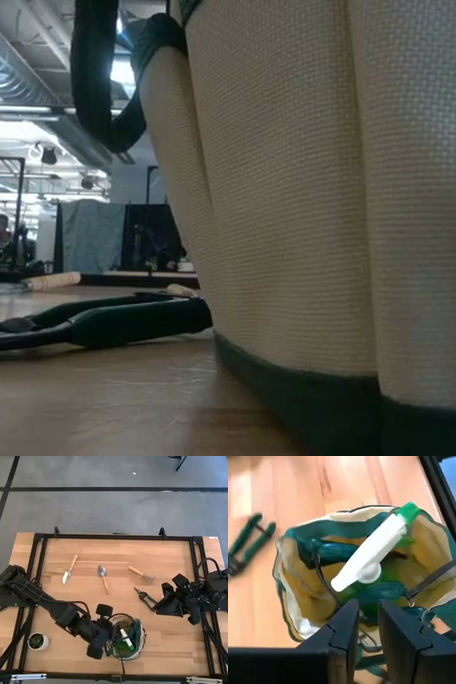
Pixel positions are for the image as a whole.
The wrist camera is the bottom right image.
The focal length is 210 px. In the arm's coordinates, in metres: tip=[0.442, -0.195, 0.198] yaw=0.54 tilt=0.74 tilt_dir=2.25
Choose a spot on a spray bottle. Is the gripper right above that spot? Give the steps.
Spray bottle: at (372, 551)
Going straight down, the gripper lands at: (370, 624)
Gap right in the picture ≈ 0.005 m
Gap up in the picture ≈ 0.053 m
Picture right, in the arm's axes = (cos(yaw), sin(yaw)) = (cos(0.54), sin(0.54)) = (0.858, 0.514)
Picture up, in the arm's axes = (-sin(yaw), cos(yaw)) = (-0.514, 0.858)
Move = gap right × picture right + gap up × picture up = 0.005 × (0.858, 0.514) + 0.053 × (-0.514, 0.858) = (-0.023, 0.048) m
Goal = tip + move = (0.442, -0.195) + (-0.023, 0.048) = (0.419, -0.147) m
Length of the move = √((-0.023)² + 0.048²) = 0.053 m
Lined up (within 0.02 m)? 0.053 ≥ 0.02, so no
